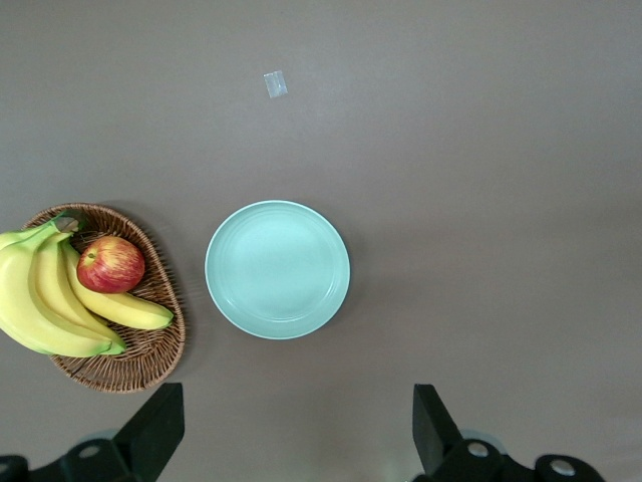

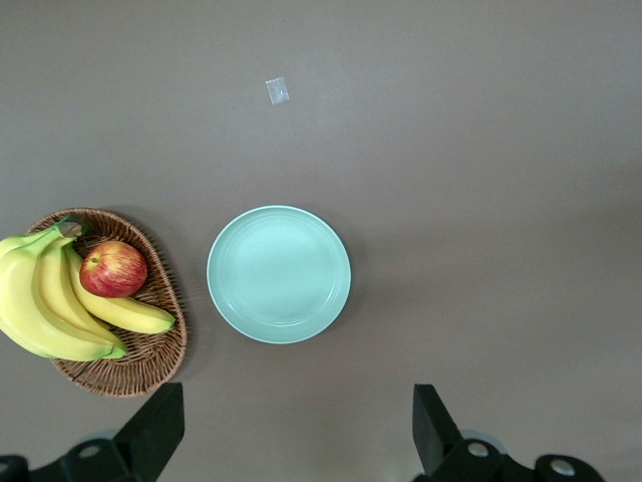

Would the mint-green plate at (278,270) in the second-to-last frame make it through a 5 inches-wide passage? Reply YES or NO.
NO
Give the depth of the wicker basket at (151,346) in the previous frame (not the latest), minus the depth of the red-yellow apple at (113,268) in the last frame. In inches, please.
3.5 inches
